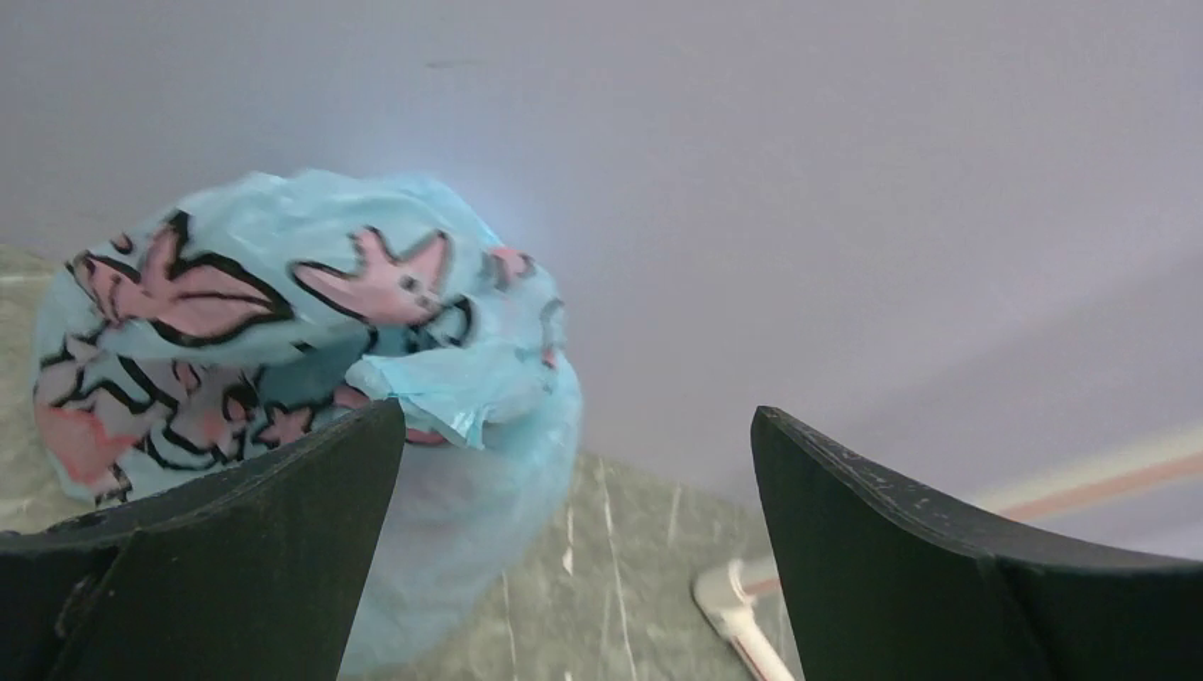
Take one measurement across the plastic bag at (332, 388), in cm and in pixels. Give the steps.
Real size ≈ 20.9 cm
Edge pixels: (105, 244), (543, 522)
Size in pixels = sqrt((543 - 105)^2 + (522 - 244)^2) = 519 px
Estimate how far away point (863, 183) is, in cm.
30.3
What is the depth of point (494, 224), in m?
0.311
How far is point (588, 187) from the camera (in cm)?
29.6
